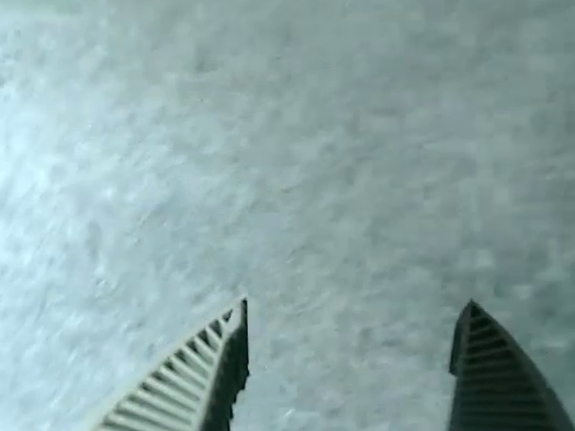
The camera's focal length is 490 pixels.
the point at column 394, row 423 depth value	21 cm
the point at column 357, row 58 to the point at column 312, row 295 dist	12 cm
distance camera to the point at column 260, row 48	26 cm
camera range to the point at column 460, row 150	22 cm
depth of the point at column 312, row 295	23 cm
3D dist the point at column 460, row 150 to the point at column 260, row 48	12 cm
